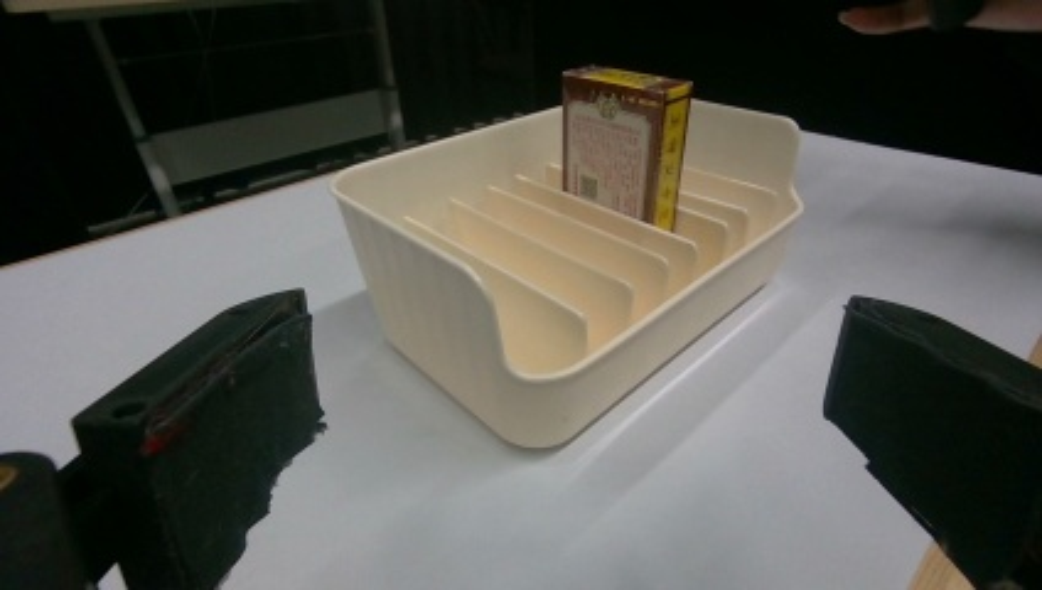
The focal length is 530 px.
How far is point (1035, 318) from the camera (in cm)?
29.2
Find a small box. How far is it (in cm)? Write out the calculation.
Location: (625, 146)
Edge pixels: (563, 139), (682, 154)
Size in the image = √((682 - 563)² + (154 - 139)²) = 120 px
Actual size ≈ 6.5 cm
Depth = focal length × actual size / size in the image = 530 × 6.5 / 120 = 28.7 cm
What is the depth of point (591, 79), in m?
0.268
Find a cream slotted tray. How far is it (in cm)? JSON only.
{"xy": [517, 379], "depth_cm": 19.0}
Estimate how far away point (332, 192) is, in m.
0.233
